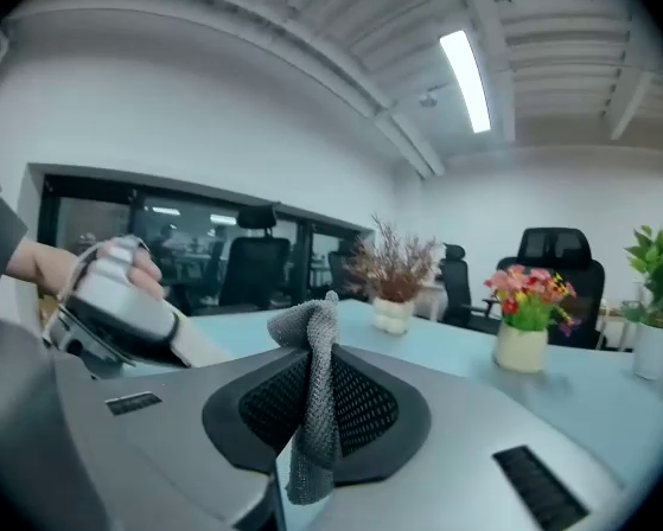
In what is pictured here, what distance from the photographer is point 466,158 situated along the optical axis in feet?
7.967

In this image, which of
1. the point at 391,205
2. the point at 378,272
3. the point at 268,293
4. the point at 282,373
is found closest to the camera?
the point at 282,373

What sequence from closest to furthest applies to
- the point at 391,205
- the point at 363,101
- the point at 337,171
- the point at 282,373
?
the point at 282,373, the point at 363,101, the point at 337,171, the point at 391,205

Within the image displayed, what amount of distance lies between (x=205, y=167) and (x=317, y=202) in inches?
50.00

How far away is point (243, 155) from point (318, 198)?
0.985 metres

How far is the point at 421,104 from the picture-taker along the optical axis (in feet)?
4.683

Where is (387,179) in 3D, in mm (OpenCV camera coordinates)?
(1055, -1597, 3072)

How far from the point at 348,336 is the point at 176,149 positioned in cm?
184.7

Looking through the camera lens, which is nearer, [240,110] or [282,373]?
[282,373]

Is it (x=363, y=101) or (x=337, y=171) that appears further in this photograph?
(x=337, y=171)

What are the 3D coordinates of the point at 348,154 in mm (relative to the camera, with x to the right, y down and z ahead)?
(254, -1607, 2331)

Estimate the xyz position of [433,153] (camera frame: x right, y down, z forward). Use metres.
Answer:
(1.616, -1.728, 2.307)

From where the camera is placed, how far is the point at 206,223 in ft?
4.937

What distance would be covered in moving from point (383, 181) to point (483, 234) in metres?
1.892

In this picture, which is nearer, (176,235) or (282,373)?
(282,373)

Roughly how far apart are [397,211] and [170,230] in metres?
3.476

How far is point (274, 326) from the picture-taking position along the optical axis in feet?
0.372

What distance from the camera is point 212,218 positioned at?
1.537 meters

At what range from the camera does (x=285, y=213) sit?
7.009 feet

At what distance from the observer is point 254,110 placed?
1.370 metres

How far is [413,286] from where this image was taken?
0.422 metres

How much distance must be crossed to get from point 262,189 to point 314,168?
2.451ft

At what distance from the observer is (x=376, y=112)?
5.580 ft
